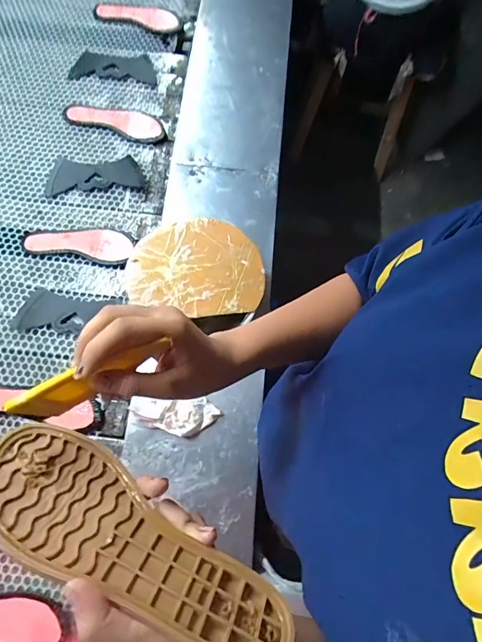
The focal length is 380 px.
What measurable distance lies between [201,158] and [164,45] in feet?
1.235

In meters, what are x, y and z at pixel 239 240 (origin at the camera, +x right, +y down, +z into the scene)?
(-0.003, -0.147, 0.684)

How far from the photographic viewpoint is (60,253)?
0.776 metres

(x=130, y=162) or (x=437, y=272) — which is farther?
(x=130, y=162)

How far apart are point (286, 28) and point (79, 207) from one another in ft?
2.401

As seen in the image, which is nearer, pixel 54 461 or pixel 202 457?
pixel 54 461

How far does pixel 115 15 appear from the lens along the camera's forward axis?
0.982m

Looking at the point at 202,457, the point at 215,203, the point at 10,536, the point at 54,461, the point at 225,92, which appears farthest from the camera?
the point at 225,92

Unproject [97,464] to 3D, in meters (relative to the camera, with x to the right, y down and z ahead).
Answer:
(-0.114, 0.114, 0.302)

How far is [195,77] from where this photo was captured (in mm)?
943

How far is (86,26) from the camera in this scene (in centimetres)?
97.5

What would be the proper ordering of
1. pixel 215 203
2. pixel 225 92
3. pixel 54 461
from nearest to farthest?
pixel 54 461 < pixel 215 203 < pixel 225 92

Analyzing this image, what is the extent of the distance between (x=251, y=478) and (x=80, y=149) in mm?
781

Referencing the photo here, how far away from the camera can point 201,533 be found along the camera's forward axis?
268 millimetres

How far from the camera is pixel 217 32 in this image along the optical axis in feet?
3.095

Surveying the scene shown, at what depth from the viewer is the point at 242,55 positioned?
0.904m

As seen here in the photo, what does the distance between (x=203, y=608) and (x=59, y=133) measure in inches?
37.58

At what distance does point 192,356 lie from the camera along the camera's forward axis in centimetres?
28.3

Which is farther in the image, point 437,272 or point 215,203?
point 215,203

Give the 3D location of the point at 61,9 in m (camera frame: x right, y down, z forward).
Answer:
(-0.479, -0.831, 0.991)

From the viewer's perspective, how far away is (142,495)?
0.944ft

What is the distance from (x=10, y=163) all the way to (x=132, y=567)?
89.1 cm

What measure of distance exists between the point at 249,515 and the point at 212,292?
380 mm
